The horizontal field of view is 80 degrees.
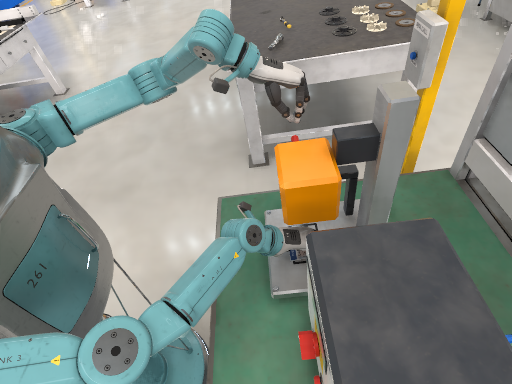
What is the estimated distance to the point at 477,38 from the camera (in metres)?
3.338

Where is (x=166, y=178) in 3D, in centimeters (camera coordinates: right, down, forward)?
(-70.6, -10.7, 242.3)

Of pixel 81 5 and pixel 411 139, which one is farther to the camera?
pixel 81 5

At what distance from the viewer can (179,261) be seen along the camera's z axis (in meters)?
1.863

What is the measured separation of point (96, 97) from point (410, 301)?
724 millimetres

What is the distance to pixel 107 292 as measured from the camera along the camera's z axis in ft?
2.451

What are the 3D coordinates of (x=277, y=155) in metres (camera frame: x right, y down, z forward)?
(0.042, -0.072, 0.603)

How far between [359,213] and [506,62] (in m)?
0.448

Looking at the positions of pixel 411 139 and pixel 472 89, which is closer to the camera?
pixel 411 139

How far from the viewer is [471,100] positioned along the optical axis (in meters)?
2.579

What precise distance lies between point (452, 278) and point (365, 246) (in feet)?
0.364

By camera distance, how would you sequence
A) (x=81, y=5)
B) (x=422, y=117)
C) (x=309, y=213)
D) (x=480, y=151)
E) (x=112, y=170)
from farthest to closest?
(x=81, y=5) > (x=112, y=170) > (x=422, y=117) > (x=480, y=151) > (x=309, y=213)

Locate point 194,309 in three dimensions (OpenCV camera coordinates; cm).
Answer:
(-9.8, 18.7, 48.8)

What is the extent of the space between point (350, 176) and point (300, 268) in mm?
251

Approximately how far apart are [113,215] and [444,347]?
7.374 ft

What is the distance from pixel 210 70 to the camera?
3719 mm

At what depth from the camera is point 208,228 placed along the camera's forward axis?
2.011 meters

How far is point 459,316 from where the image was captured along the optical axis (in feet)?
1.185

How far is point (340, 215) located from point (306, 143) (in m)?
0.307

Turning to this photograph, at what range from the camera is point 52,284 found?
0.593m

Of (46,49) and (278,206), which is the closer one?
(278,206)

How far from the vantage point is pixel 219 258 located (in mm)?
529

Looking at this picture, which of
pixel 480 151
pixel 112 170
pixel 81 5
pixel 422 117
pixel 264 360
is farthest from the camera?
pixel 81 5
